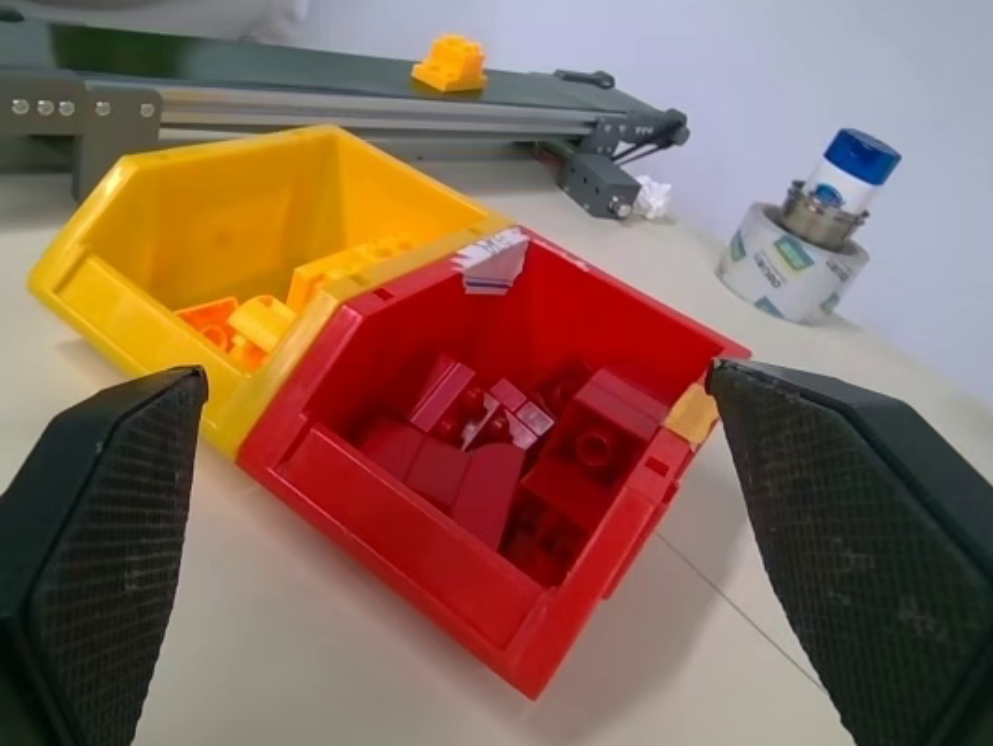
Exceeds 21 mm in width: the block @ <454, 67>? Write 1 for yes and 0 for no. 1
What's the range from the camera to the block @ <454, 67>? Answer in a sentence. Seen from the camera, the block @ <454, 67> lies at a depth of 56.4 cm.
